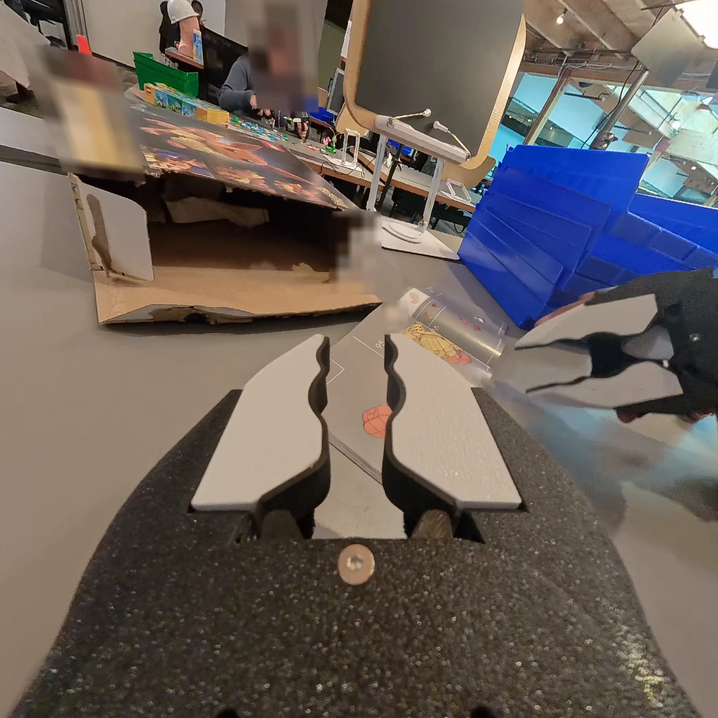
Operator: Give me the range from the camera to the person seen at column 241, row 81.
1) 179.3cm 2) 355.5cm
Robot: 1) 179.3cm
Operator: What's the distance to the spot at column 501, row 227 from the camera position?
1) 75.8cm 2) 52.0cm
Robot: 2) 52.0cm
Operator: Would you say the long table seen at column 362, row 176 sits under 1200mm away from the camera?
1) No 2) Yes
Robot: 1) No
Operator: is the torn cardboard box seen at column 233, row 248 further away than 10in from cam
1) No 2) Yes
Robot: 2) Yes
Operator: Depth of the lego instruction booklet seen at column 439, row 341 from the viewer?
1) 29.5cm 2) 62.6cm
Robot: 1) 29.5cm
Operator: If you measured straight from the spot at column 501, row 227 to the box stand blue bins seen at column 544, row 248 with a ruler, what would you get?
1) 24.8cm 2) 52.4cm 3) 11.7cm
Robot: 3) 11.7cm
